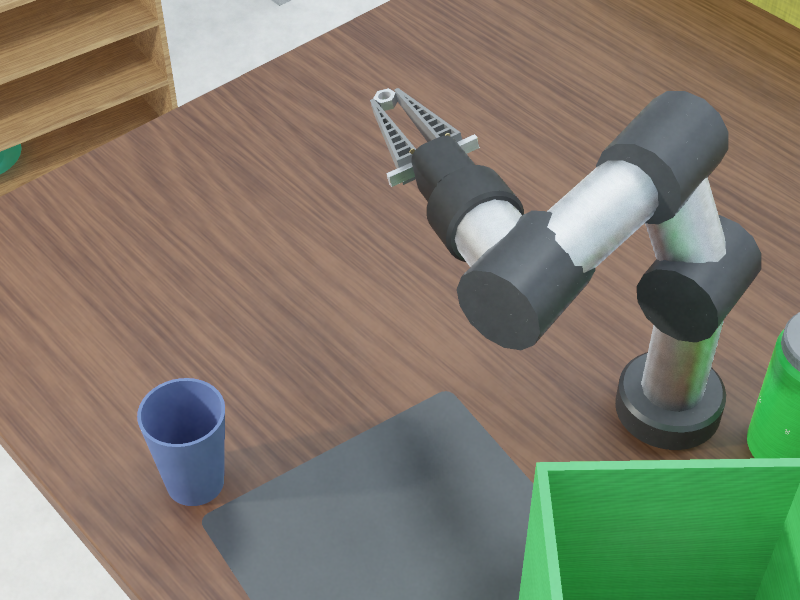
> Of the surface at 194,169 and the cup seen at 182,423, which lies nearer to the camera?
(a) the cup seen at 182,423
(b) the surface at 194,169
a
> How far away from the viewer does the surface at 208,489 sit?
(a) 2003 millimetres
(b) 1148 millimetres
b
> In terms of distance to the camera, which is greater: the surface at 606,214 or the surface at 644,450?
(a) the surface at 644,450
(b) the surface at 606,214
a
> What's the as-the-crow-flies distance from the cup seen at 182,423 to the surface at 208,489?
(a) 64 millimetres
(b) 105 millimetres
a
